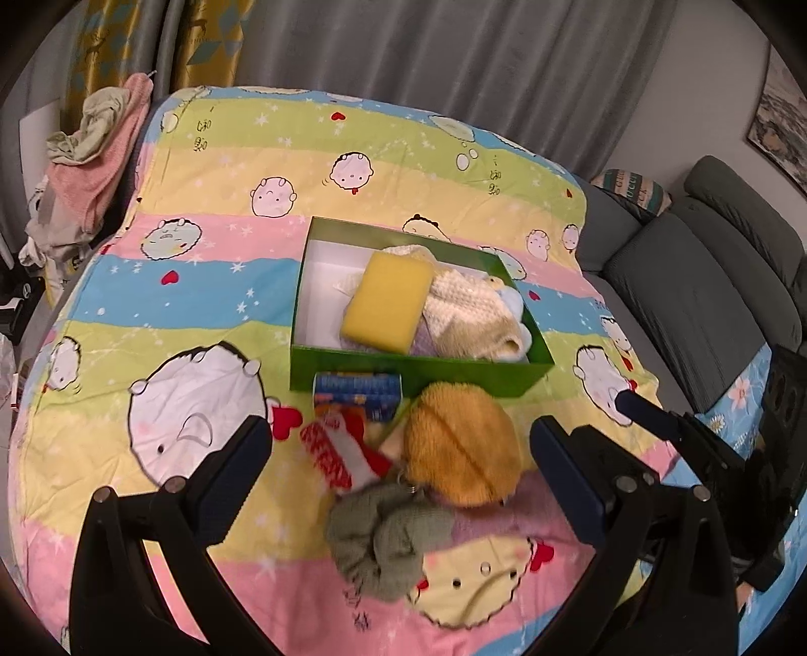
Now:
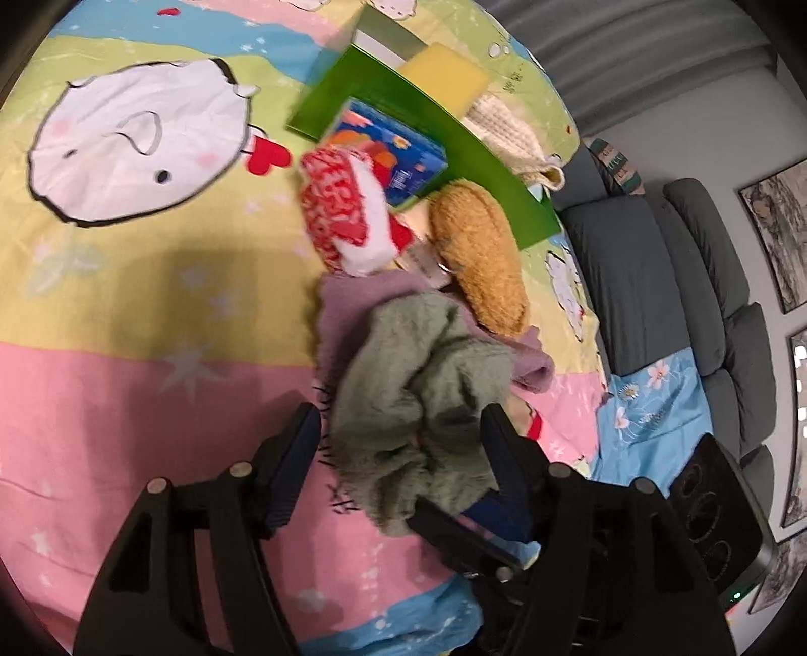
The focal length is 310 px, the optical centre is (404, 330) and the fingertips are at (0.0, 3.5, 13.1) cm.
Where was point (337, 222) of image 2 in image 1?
[331, 478]
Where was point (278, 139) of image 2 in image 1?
[288, 402]
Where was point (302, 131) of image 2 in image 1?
[302, 391]
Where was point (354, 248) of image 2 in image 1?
[346, 490]
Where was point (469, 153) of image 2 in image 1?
[426, 366]
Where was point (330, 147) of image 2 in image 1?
[314, 421]
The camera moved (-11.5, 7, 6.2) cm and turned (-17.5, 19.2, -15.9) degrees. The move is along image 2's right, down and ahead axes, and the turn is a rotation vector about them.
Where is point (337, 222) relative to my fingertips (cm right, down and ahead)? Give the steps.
Same point in image 1: (331, 478)
Lens distortion: too large to triangulate
Depth ≈ 13.7 cm
Right of the camera ≈ -3.1 cm
Down from the camera ≈ -5.0 cm
From the fingertips = (right, down, depth) − fingertips = (-3.1, -5.0, 13.7) − (0.0, 3.5, 13.1) = (-3.1, -8.5, 0.6) cm
If I closed now, would that point be between the fingertips? no
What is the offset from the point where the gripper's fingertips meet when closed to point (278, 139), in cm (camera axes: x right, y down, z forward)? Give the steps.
Same point in image 1: (288, 402)
Lens distortion: too large to triangulate
Depth ≈ 15.9 cm
Right of the camera ≈ -8.1 cm
Down from the camera ≈ -12.2 cm
From the fingertips = (right, down, depth) − fingertips = (-8.1, -12.2, 15.9) − (0.0, 3.5, 13.1) = (-8.1, -15.7, 2.8) cm
If I closed now, would that point be between the fingertips? no
